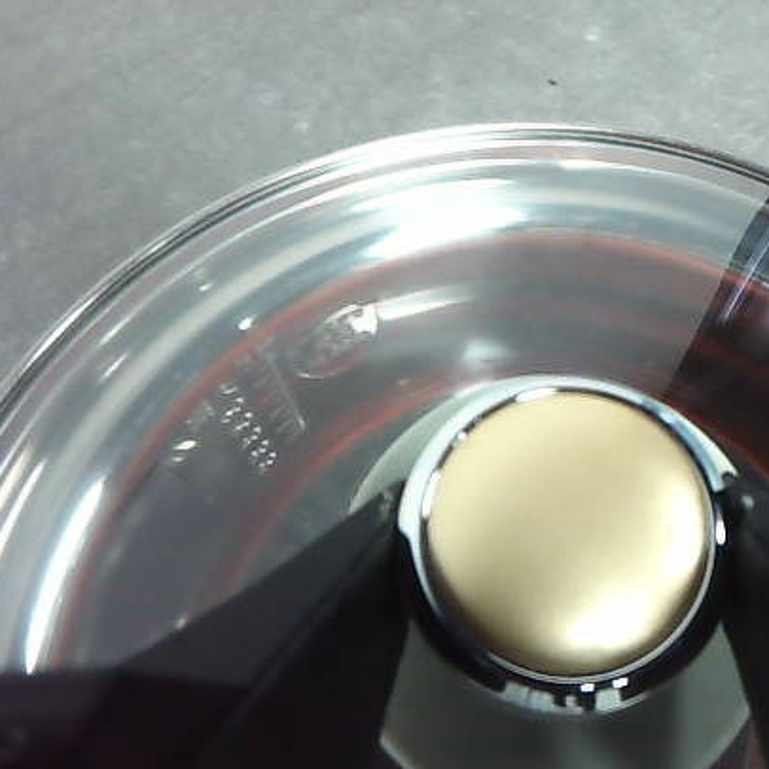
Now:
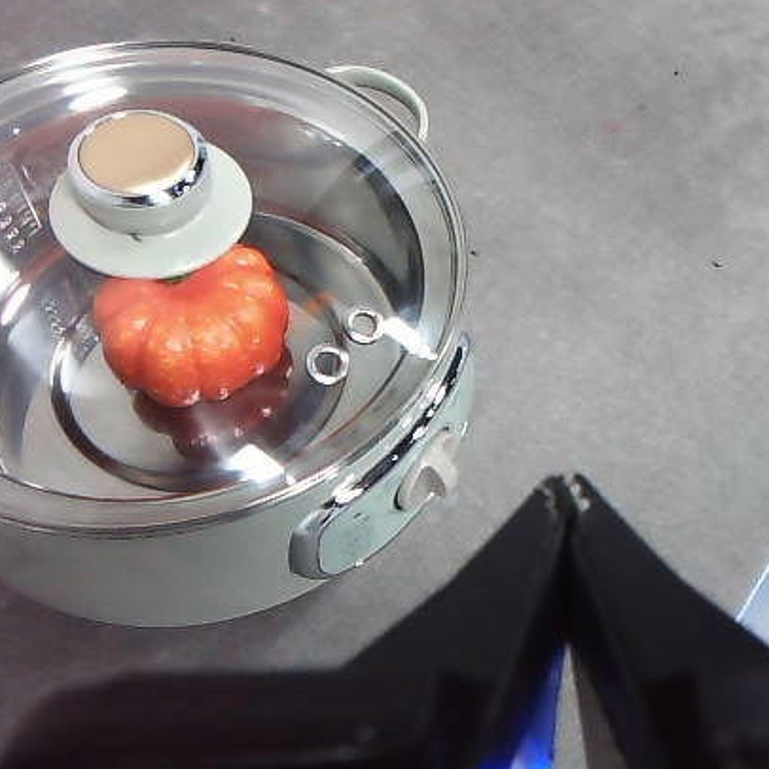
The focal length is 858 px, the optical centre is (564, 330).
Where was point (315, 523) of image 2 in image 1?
out of view
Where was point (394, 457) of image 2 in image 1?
out of view
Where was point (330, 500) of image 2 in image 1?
out of view
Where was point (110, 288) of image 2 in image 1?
hidden
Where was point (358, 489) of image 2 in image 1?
out of view
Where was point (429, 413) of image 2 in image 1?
out of view
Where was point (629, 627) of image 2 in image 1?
on the gripper
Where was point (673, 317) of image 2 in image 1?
out of view
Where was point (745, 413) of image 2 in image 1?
out of view
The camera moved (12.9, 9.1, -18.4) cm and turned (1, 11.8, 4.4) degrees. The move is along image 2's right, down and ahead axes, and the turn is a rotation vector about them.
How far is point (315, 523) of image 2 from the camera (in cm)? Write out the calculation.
Match in image 1: out of view, so can't triangulate
Estimated depth ≈ 33.7 cm
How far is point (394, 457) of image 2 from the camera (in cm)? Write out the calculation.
Match in image 1: out of view, so can't triangulate
Estimated depth ≈ 34.9 cm
